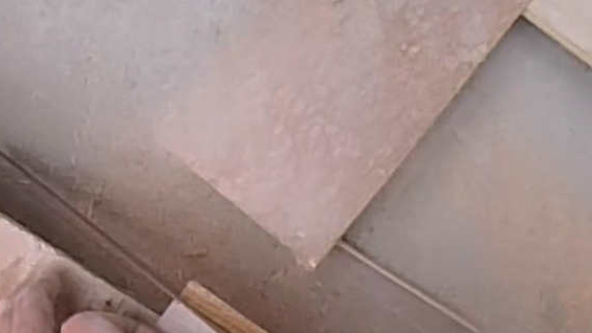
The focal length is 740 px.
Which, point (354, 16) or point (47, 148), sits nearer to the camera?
point (354, 16)

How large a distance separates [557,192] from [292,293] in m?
0.222

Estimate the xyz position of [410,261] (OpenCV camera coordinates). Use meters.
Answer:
(0.087, 0.072, 0.555)

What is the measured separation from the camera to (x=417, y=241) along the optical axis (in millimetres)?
558

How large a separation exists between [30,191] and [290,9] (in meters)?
0.226

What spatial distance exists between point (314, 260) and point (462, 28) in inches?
7.23

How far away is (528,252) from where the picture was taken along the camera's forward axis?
55.5 cm

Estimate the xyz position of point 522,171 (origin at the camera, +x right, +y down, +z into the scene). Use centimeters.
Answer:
(17.8, 0.4, 56.6)

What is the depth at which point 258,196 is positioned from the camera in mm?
490

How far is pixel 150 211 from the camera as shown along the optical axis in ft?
1.837

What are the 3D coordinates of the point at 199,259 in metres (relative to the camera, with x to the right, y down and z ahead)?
(-0.069, 0.068, 0.553)

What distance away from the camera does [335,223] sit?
0.484 m

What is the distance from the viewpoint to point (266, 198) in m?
0.490

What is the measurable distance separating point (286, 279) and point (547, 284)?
0.201 meters

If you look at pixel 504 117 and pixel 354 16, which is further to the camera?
pixel 504 117

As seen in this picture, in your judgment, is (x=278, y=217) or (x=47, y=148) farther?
(x=47, y=148)

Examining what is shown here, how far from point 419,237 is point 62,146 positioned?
27.1 cm

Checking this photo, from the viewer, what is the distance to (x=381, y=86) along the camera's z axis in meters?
0.497

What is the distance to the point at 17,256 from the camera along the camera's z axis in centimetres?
44.1

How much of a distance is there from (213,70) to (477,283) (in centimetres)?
24.9

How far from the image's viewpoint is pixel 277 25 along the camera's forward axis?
0.508 m
